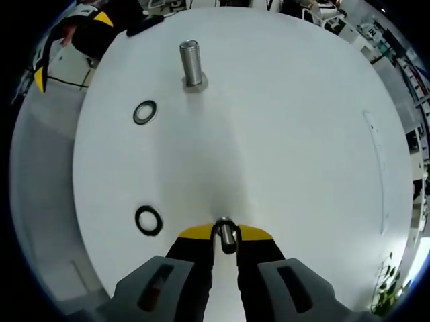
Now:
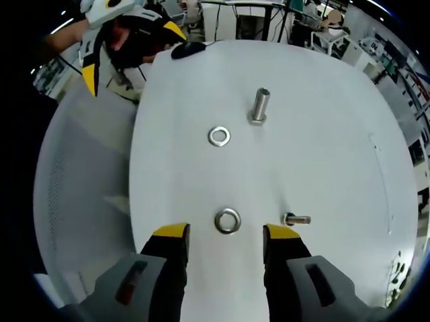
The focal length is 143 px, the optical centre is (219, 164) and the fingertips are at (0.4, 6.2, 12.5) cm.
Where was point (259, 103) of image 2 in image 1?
[188, 60]
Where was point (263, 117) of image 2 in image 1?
[200, 80]
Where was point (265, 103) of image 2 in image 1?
[196, 60]
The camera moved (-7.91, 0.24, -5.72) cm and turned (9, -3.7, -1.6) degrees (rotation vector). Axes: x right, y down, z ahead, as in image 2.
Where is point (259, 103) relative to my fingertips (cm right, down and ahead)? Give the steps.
Same point in image 1: (188, 60)
Lens distortion: too large to triangulate
Depth by eye ≈ 18.6 cm
Right of the camera ≈ 5.7 cm
Down from the camera ≈ -8.7 cm
From the fingertips = (right, down, depth) − fingertips = (5.7, -8.7, 18.6) − (0.4, 6.2, 12.5) = (5.3, -14.9, 6.1) cm
Between the fingers? no
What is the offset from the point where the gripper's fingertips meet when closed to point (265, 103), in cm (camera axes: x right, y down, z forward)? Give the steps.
Same point in image 1: (196, 60)
Lens distortion: too large to triangulate
Depth by eye ≈ 18.4 cm
Right of the camera ≈ 6.5 cm
Down from the camera ≈ -8.7 cm
From the fingertips = (right, down, depth) − fingertips = (6.5, -8.7, 18.4) − (0.4, 6.2, 12.5) = (6.1, -14.9, 5.9) cm
Between the fingers? no
